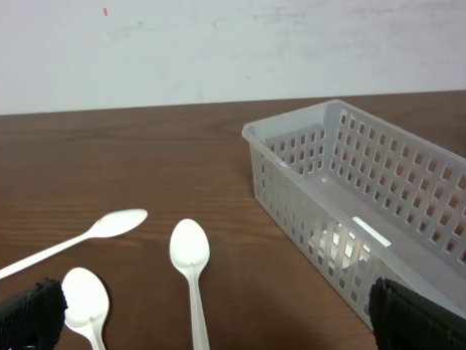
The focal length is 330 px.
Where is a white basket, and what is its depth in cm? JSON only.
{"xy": [362, 187], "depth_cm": 36.1}
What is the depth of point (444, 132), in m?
0.470
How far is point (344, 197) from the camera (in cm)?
37.1
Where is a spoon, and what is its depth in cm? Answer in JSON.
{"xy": [118, 221], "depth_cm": 35.9}
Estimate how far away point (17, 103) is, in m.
0.620
